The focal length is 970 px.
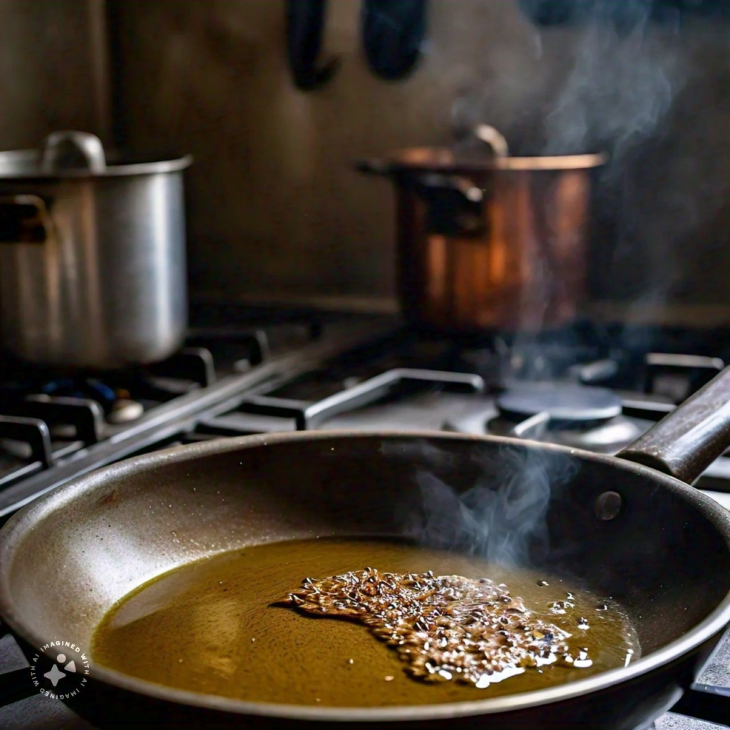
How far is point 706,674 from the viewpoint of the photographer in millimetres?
576

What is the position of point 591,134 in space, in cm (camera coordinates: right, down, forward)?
(32, -32, 137)

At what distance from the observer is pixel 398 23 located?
1.41 metres

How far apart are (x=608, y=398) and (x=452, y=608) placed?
0.46 m

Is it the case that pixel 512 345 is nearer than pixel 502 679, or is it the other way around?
pixel 502 679

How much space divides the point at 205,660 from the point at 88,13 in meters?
1.20

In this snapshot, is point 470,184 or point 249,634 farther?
point 470,184

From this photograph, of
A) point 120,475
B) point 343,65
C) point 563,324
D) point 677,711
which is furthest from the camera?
point 343,65

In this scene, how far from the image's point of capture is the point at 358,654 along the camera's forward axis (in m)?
0.55

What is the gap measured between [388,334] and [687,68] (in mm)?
535

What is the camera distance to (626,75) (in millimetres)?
1312

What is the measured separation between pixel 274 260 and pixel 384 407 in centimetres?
59

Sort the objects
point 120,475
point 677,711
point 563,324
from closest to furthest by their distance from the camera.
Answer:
point 677,711
point 120,475
point 563,324

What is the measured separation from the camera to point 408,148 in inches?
58.1

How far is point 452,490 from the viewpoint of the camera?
76 centimetres

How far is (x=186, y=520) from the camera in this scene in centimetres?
72

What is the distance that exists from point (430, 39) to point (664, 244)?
0.45m

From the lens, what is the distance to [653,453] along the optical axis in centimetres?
63

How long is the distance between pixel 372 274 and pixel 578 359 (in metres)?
0.42

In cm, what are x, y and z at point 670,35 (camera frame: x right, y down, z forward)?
(40, -44, 129)

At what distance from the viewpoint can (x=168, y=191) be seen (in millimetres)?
1021

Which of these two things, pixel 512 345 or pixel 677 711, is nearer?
pixel 677 711

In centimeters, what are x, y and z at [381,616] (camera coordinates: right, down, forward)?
(1, 15, 59)
